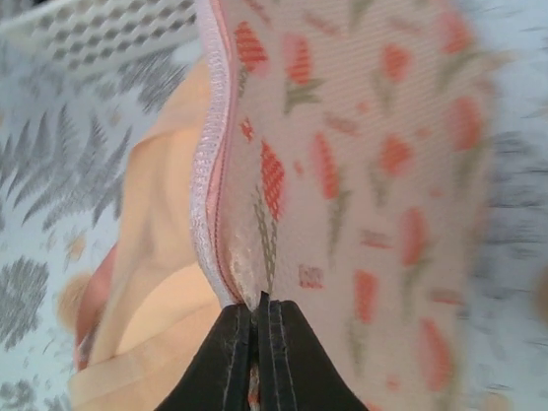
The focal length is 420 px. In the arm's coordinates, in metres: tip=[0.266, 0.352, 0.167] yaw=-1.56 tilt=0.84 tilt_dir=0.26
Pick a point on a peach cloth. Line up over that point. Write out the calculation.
Peach cloth: pixel (152, 292)
Where the gripper would land: (342, 336)
Error right in the picture ≈ -0.097 m
Error up in the picture ≈ 0.022 m
Picture right, in the arm's axes = (cos(yaw), sin(yaw)) = (cos(-1.56), sin(-1.56)) = (0.011, -1.000)
Picture up, in the arm's axes = (-sin(yaw), cos(yaw)) = (1.000, 0.011)
Move = error right · picture right + error up · picture up = -0.097 · (0.011, -1.000) + 0.022 · (1.000, 0.011) = (0.021, 0.097) m
Goal = tip + move = (0.266, 0.352) + (0.021, 0.097) = (0.287, 0.449) m
Length of the move = √(0.021² + 0.097²) = 0.099 m
Lined up to begin with (within 0.02 m)? 0.099 ≥ 0.02, so no
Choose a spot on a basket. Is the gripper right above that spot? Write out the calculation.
Basket: pixel (91, 31)
Where the gripper would land: (342, 336)
Error right in the picture ≈ -0.156 m
Error up in the picture ≈ 0.204 m
Picture right, in the arm's axes = (cos(yaw), sin(yaw)) = (cos(-1.56), sin(-1.56)) = (0.011, -1.000)
Picture up, in the arm's axes = (-sin(yaw), cos(yaw)) = (1.000, 0.011)
Move = error right · picture right + error up · picture up = -0.156 · (0.011, -1.000) + 0.204 · (1.000, 0.011) = (0.202, 0.158) m
Goal = tip + move = (0.266, 0.352) + (0.202, 0.158) = (0.468, 0.510) m
Length of the move = √(0.202² + 0.158²) = 0.256 m
Lined up (within 0.02 m)? 0.256 ≥ 0.02, so no
